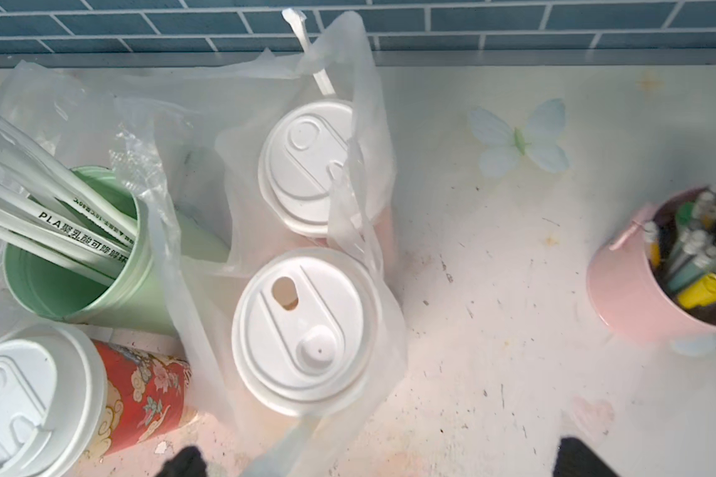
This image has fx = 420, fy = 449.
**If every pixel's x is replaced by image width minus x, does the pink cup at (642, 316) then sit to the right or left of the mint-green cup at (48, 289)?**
left

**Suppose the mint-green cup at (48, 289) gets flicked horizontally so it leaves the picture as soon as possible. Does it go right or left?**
left

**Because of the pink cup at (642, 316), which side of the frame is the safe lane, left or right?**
left

